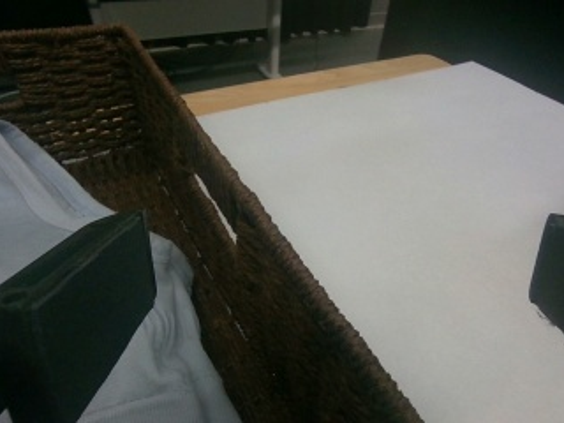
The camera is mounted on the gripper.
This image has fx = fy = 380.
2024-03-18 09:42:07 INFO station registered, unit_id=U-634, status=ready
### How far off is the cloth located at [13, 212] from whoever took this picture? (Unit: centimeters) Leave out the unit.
23.8

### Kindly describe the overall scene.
A brown woven basket with a handle opening in its side occupies the left and centre of the view, and light-coloured fabric lies inside it. To its right is a broad white surface with a light wooden edge visible behind it. Dark gripper fingers appear at the left and right, and the background is dim.

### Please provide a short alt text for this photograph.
A brown woven basket holding pale fabric stands beside a white surface, with dark gripper fingers at the edges.

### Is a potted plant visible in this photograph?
No, none is visible.

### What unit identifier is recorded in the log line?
U-634

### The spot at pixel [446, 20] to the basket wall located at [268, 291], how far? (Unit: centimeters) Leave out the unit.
136.1

